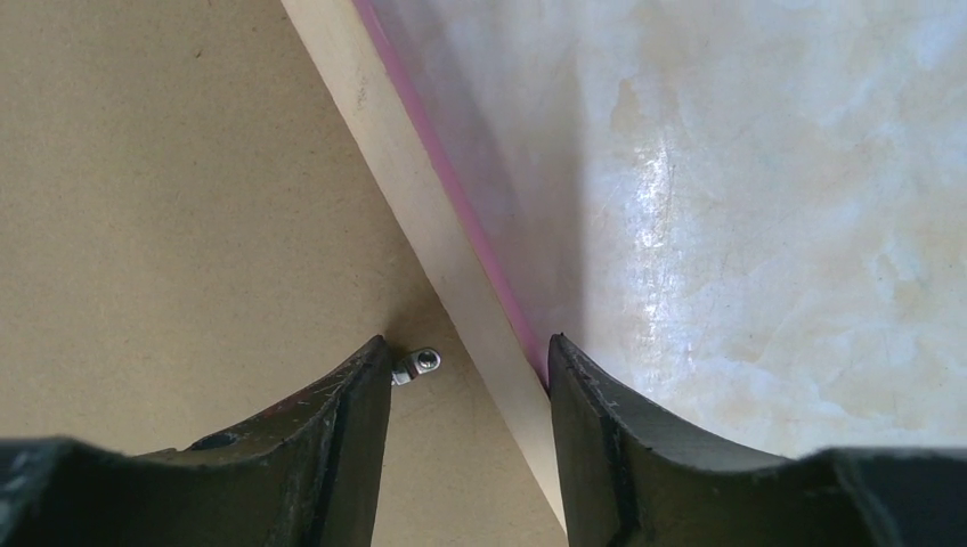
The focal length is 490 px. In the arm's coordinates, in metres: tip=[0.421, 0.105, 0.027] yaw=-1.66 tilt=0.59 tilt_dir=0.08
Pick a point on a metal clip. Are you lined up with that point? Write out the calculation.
Metal clip: at (421, 361)
Going straight down, the gripper lands at: (470, 344)
Error right in the image ~ -0.017 m
Error up in the image ~ -0.010 m
Image right, in the arm's axes = (cos(yaw), sin(yaw)) = (cos(-1.66), sin(-1.66)) = (-0.089, -0.996)
Image up, in the arm's axes = (-sin(yaw), cos(yaw)) = (0.996, -0.089)
Move = error right * image right + error up * image up = -0.017 * (-0.089, -0.996) + (-0.010) * (0.996, -0.089) = (-0.008, 0.018) m
Target = tip + move = (0.421, 0.105) + (-0.008, 0.018) = (0.413, 0.123) m
Distance to move = sqrt((-0.008)**2 + 0.018**2) = 0.01970 m
Lined up (within 0.02 m)? 0.01970 < 0.02, so yes
